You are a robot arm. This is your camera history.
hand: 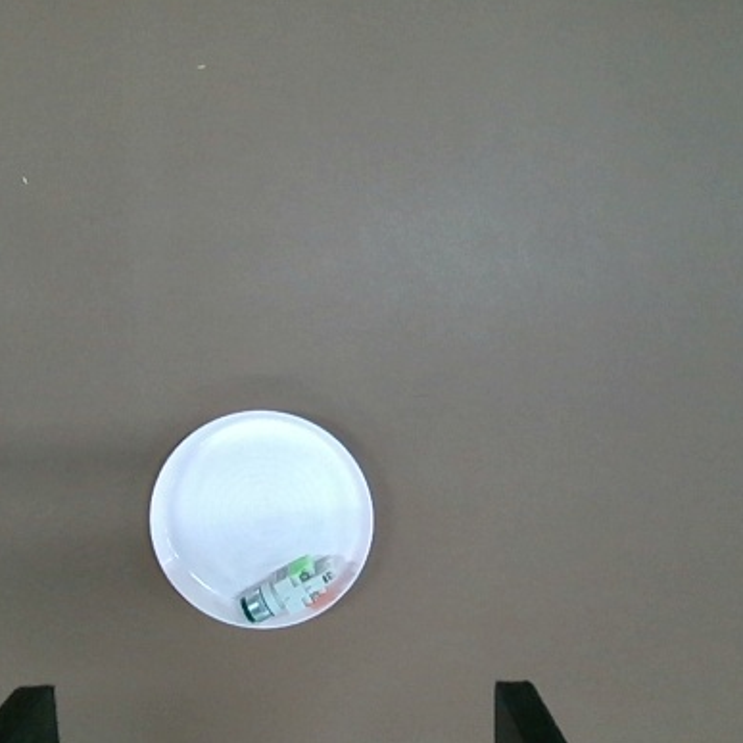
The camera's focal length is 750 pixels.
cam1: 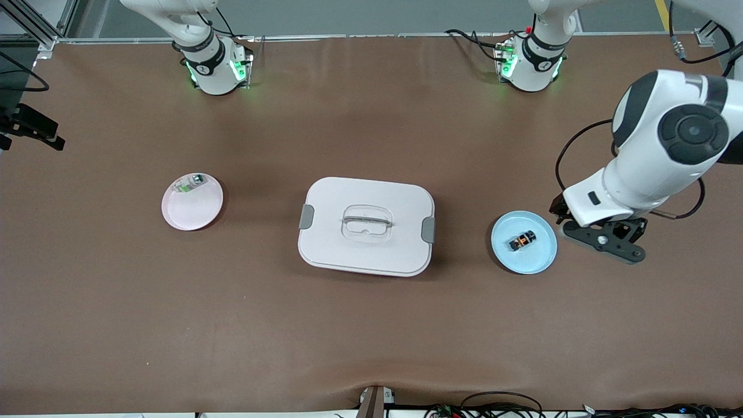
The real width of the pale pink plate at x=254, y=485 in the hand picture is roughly 18.5 centimeters.
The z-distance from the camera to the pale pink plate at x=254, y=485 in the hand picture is 61.9 centimeters.
